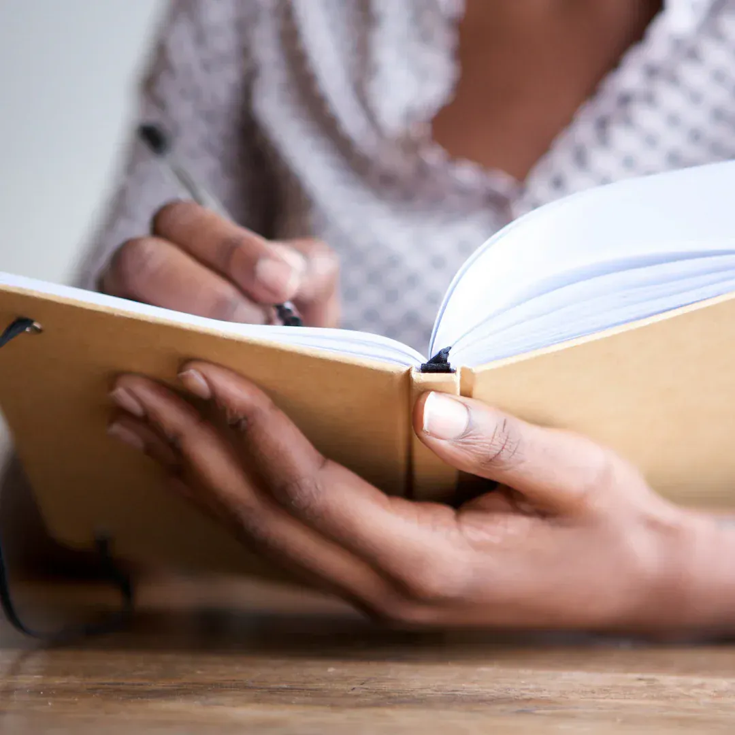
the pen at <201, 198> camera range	37.0 centimetres.
